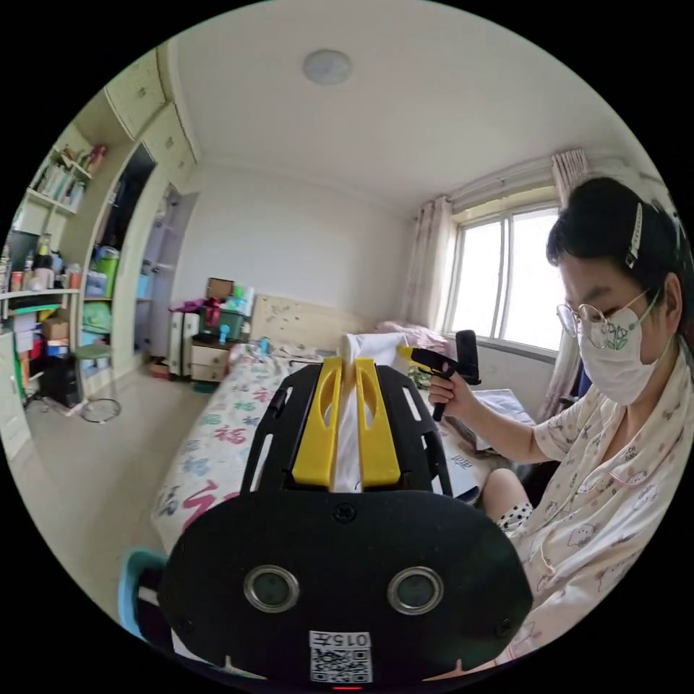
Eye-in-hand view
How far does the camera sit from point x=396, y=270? The camera is 166.2 in from point x=396, y=270.
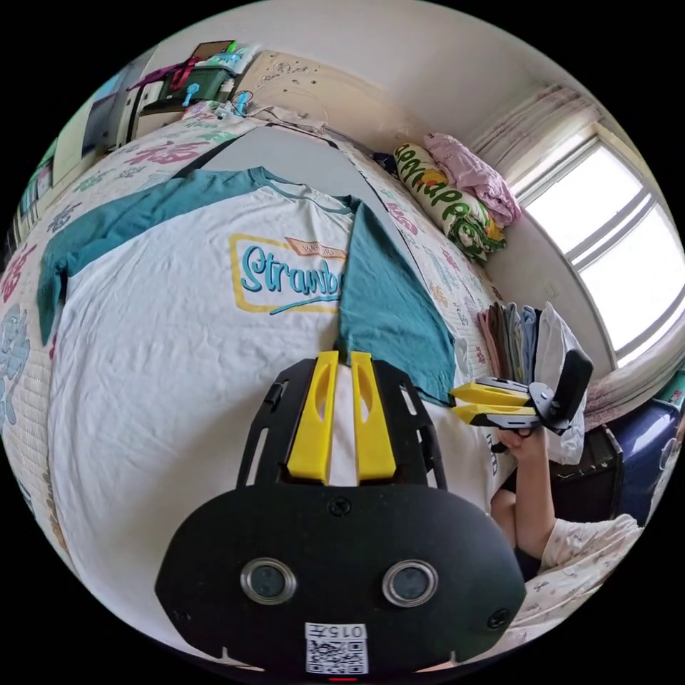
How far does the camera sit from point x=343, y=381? The camera is 11.0 in from point x=343, y=381.
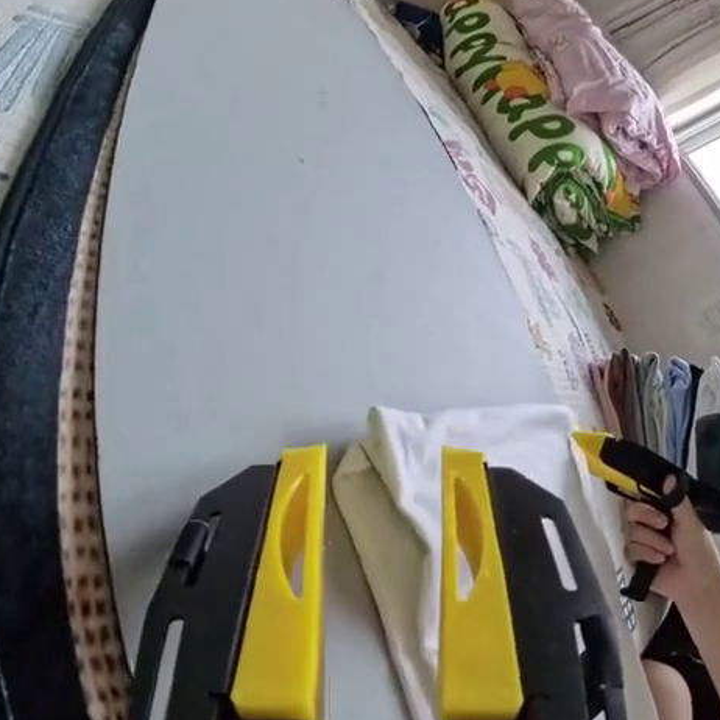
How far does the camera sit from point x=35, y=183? The camera is 10.0 in from point x=35, y=183.
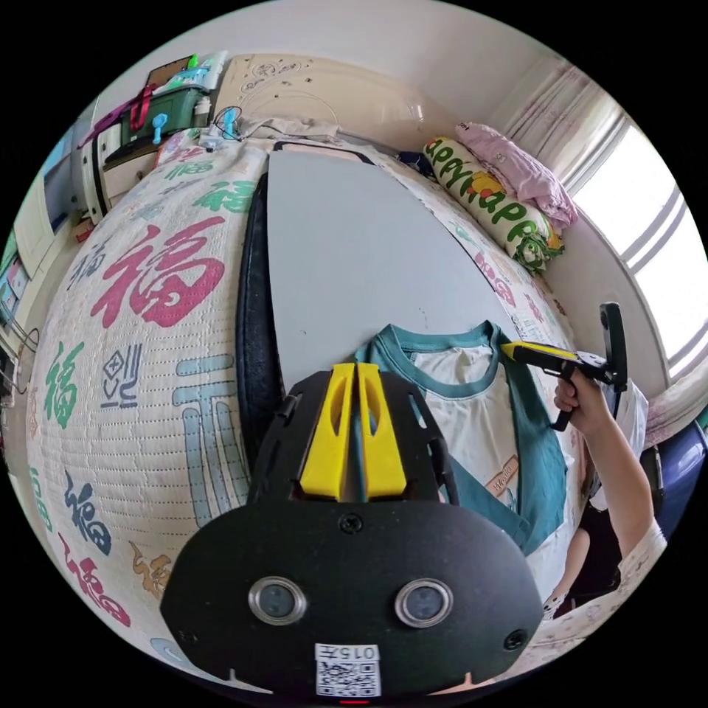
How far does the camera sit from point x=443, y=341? The camera is 15.6 in from point x=443, y=341.
